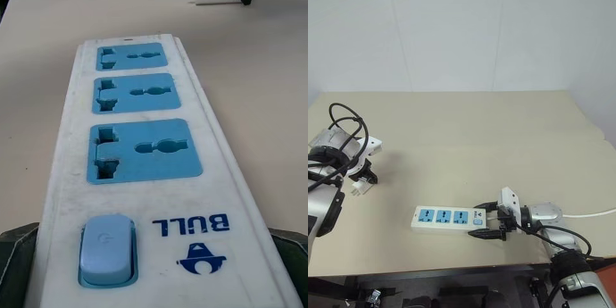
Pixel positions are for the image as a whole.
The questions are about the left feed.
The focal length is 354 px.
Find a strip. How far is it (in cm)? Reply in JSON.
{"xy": [145, 166], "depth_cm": 9.8}
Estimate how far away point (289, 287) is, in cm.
6.6
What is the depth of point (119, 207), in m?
0.085
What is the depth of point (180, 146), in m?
0.109
